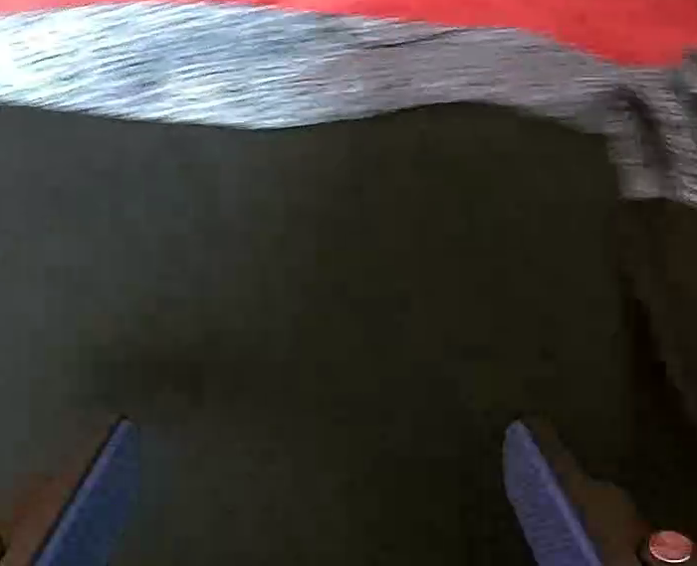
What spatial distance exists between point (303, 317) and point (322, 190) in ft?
0.126

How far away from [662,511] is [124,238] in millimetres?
179

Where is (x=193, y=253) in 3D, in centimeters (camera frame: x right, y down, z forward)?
(-4.3, -0.8, 17.0)

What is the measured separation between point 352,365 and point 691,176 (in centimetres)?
13.6

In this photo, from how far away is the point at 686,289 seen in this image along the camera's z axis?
18.1cm

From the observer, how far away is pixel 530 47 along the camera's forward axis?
0.198 m

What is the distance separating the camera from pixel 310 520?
15.2cm

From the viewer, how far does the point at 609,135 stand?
0.197 m

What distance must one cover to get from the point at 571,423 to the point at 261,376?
88 millimetres

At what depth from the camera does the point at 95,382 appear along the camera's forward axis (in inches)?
6.08

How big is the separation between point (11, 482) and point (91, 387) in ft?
0.118

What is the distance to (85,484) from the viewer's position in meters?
0.087

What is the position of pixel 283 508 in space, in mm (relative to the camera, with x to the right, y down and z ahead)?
(-16, 59, 152)

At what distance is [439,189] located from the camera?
7.22 inches

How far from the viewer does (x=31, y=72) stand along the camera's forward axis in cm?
18.0

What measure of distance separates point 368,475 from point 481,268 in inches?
2.65

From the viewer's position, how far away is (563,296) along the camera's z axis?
179 mm

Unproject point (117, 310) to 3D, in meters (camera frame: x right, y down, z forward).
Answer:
(-0.063, 0.008, 0.161)
